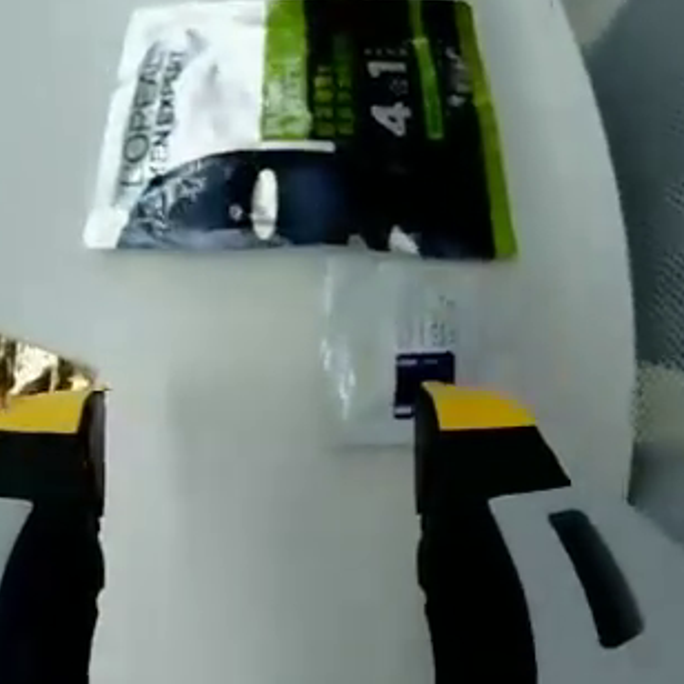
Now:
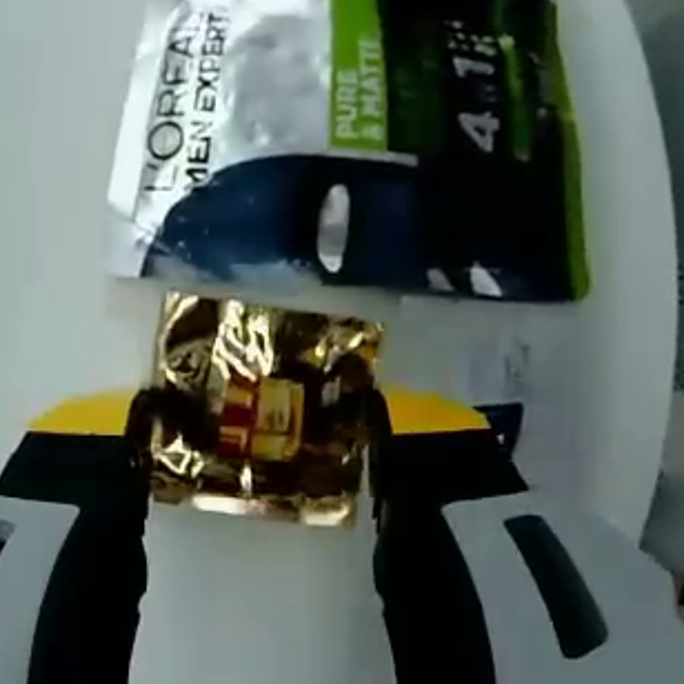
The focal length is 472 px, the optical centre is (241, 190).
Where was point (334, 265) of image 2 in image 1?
[265, 233]
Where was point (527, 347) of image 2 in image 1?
[453, 301]
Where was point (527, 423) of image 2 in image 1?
[459, 371]
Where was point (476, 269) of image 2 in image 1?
[396, 234]
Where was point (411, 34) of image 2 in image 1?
[330, 47]
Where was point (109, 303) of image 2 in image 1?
[94, 272]
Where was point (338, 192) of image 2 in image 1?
[267, 175]
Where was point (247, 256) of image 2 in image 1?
[196, 229]
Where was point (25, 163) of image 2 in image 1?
[32, 173]
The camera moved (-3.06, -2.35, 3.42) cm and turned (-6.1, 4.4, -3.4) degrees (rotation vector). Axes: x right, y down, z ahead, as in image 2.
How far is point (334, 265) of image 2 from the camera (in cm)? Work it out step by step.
Match in image 1: (265, 233)
Lens distortion: small
With the camera's turn undone = (265, 233) rotated by (6.1, -4.4, 3.4) degrees = (228, 183)
Disparity in x = 228 - 334 = -106 px
Pixels from centre = 228 - 241 = -13 px
Depth = (focal length * move right - pixels from centre * move ahead) / disparity = (472 * (-3.06) - (-13) * 3.42) / (-106) = (-1444.32 - (-44.46)) / (-106) = -1399.86 / (-106) = 13.2 cm
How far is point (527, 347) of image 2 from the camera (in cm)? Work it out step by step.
Match in image 1: (453, 301)
Lens distortion: too large to triangulate
Estimated depth ≈ 12.4 cm
